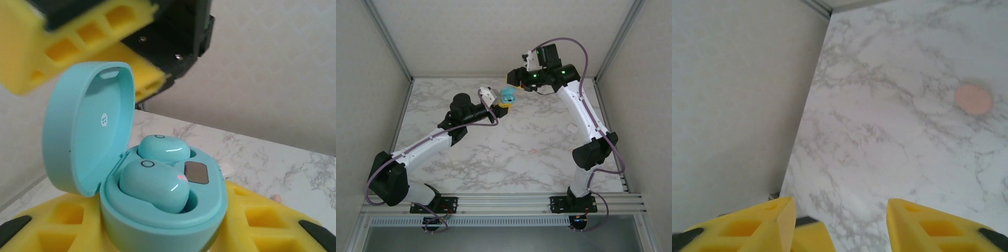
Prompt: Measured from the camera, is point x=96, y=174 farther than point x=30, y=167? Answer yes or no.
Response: no

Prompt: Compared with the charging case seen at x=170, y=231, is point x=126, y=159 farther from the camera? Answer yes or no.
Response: yes

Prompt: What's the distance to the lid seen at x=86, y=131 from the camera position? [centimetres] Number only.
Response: 7.2

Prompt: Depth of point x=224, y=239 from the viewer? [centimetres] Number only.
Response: 6.2

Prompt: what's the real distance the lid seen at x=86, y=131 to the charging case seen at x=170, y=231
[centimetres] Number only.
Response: 4.1

